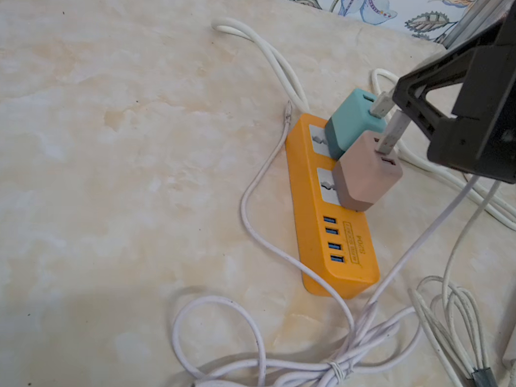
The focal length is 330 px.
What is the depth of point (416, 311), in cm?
27.6
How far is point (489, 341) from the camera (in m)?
0.303
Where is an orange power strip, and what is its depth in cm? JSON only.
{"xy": [334, 238], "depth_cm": 24.5}
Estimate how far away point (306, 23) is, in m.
0.480
